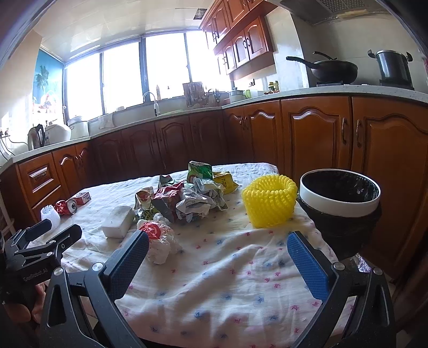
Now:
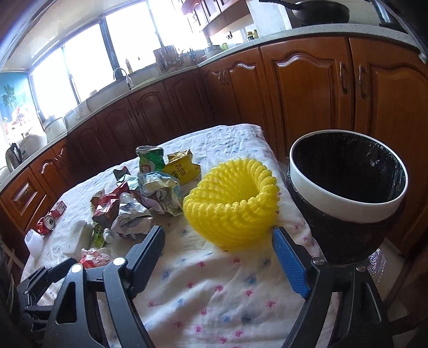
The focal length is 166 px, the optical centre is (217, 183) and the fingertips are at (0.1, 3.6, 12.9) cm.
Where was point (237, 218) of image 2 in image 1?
[278, 198]
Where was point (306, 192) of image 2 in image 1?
[311, 200]
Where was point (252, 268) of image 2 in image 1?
[281, 236]
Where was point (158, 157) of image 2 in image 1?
[209, 171]
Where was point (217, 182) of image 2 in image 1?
[262, 184]
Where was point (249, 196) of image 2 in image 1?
[283, 189]
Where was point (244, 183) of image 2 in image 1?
[276, 187]
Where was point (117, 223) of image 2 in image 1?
[184, 203]
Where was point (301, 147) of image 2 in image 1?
[308, 179]
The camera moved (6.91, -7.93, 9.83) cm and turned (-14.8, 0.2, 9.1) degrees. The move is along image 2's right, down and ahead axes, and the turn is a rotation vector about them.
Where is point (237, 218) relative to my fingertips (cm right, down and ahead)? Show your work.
Match in image 1: (278, 198)
Lens distortion: small
Without the rotation = (278, 198) rotated by (14.8, -0.2, -9.1) degrees = (277, 145)
Shift in y = 145 - 218 = -73 px
Pixels from centre = 145 - 183 = -38 px
Depth = (focal length * move down - pixels from centre * move ahead) / shift = (166 * (-7.93) - (-38) * 9.83) / (-73) = (-1316.38 - (-373.54)) / (-73) = -942.84 / (-73) = 12.9 cm
Right of the camera = (x - centre x) * depth / focal length = (237 - 217) * 12.9 / 166 = 1.6 cm
Down from the camera = (y - centre y) * depth / focal length = (218 - 183) * 12.9 / 166 = 2.7 cm
Offset = (right, down, depth) - fingertips = (1.6, 2.7, 12.9) - (0.1, 3.6, 12.9) = (1.5, -0.9, 0.0) cm
Would closing now pinch that exact spot? yes
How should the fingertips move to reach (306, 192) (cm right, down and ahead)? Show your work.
Match in image 1: (311, 200)
Lens distortion: significant, but it mostly cancels in the depth
Without the rotation = (311, 200) rotated by (14.8, -0.2, -9.1) degrees = (310, 142)
Shift in y = 142 - 192 = -50 px
Pixels from centre = 142 - 183 = -41 px
Depth = (focal length * move down - pixels from centre * move ahead) / shift = (166 * (-7.93) - (-41) * 9.83) / (-50) = (-1316.38 - (-403.03)) / (-50) = -913.35 / (-50) = 18.3 cm
Right of the camera ≈ 11.0 cm
Down from the camera ≈ 1.1 cm
Offset = (right, down, depth) - fingertips = (11.0, 1.1, 18.3) - (0.1, 3.6, 12.9) = (10.9, -2.5, 5.4) cm
Would closing now pinch that exact spot? no
